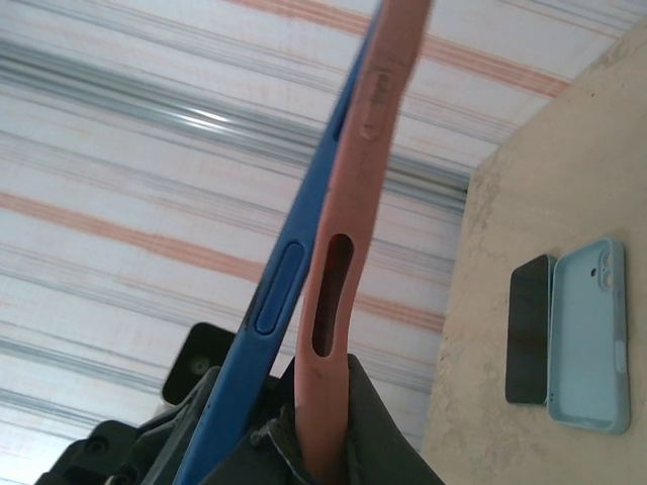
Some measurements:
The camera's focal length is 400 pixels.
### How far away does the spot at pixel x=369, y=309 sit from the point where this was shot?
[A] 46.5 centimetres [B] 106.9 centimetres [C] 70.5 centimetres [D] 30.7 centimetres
[C]

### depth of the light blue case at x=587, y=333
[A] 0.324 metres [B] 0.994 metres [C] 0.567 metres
[A]

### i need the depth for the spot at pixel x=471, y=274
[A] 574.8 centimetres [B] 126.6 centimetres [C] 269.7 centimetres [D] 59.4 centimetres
[D]

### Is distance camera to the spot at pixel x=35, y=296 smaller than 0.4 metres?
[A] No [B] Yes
[A]

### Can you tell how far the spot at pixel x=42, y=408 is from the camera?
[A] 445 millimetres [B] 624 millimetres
[B]

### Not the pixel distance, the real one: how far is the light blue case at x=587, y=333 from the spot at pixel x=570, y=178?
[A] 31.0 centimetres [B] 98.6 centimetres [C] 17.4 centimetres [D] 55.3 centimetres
[C]

